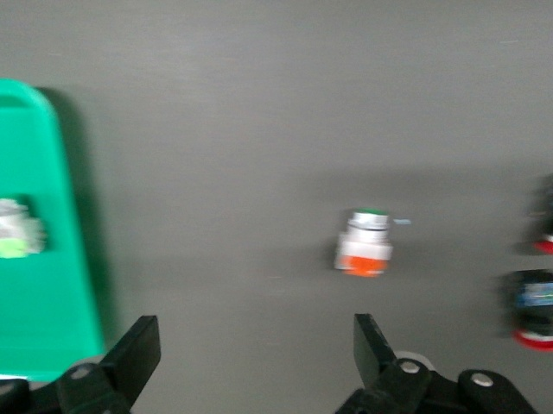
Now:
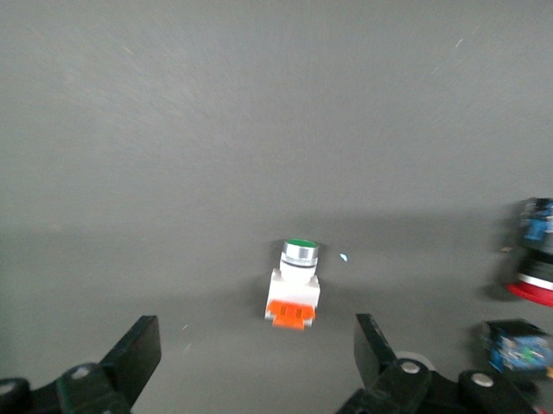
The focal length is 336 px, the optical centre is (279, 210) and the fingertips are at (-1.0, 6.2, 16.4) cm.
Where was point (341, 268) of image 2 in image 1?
[405, 229]
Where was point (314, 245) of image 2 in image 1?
[387, 212]
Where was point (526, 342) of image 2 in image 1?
[546, 287]
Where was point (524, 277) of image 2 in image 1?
[549, 236]
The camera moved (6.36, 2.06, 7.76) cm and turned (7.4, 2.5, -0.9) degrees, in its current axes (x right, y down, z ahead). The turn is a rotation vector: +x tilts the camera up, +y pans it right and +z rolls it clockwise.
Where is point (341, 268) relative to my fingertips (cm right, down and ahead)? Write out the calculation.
In image 1: (405, 229)
Lens distortion: small
Corrected for the turn = (405, 229) rotated by (-7.4, -2.5, 0.9) degrees = (390, 274)
Disparity in x = 390 − 341 = 49 px
Pixels from centre = 390 − 279 = 111 px
Depth = (focal length × move right − pixels from centre × move ahead) / disparity = (336 × 6.36 − 111 × 7.76) / 49 = (2136.96 − 861.36) / 49 = 1275.6 / 49 = 26.0 cm
Right of the camera = (x − centre x) × depth / focal length = (341 − 279) × 26.0 / 336 = 4.8 cm
Down from the camera = (y − centre y) × depth / focal length = (268 − 210) × 26.0 / 336 = 4.5 cm
Offset = (right, down, depth) − fingertips = (4.8, 4.5, 26.0) − (-1.0, 6.2, 16.4) = (5.8, -1.7, 9.6) cm
Between the fingers? no
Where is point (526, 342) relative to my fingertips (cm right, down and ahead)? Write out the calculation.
In image 1: (546, 287)
Lens distortion: small
Corrected for the turn = (546, 287) rotated by (-7.4, -2.5, 0.9) degrees = (531, 335)
Disparity in y = 335 − 342 = -7 px, too small to triangulate
Estimated depth ≈ 24.9 cm
Right of the camera ≈ 18.6 cm
Down from the camera ≈ 9.9 cm
Offset = (right, down, depth) − fingertips = (18.6, 9.9, 24.9) − (-1.0, 6.2, 16.4) = (19.6, 3.7, 8.5) cm
Between the fingers? no
